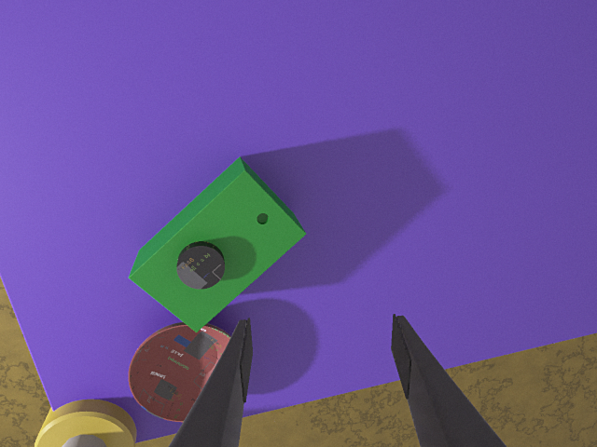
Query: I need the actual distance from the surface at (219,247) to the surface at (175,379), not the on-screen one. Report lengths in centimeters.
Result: 17.4 cm
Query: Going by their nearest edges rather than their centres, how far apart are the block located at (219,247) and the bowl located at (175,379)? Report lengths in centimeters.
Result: 0.8 cm
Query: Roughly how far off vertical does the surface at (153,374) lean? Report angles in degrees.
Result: 55°
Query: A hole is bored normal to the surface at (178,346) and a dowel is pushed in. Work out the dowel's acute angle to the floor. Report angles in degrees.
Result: 90°
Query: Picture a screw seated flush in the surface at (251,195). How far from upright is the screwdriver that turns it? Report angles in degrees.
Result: 0°
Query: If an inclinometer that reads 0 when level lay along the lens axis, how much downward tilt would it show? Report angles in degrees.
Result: 69°
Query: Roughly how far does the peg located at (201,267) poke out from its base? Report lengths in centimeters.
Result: 1.0 cm
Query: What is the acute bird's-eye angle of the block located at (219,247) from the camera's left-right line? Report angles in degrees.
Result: 41°
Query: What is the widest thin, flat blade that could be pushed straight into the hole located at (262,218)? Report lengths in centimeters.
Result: 0.9 cm
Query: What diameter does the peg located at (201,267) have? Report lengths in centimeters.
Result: 3.6 cm
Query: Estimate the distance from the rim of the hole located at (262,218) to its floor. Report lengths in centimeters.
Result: 0.4 cm
